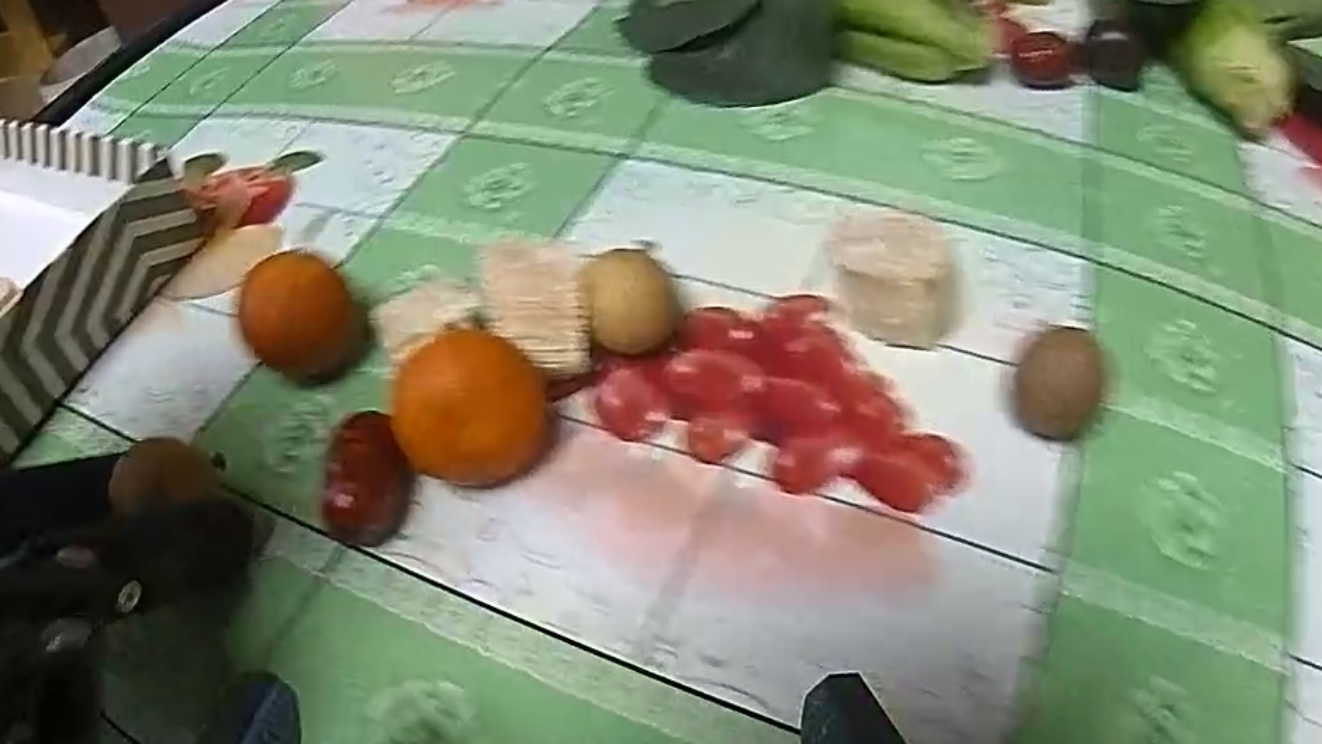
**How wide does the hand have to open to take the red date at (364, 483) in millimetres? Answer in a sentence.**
Edge to edge, the red date at (364, 483) spans 18 millimeters.

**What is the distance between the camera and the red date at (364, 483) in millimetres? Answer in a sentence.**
The distance between the lens and the red date at (364, 483) is 167 millimeters.

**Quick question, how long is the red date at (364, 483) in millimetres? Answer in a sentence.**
The estimated length of the red date at (364, 483) is 27 millimeters.

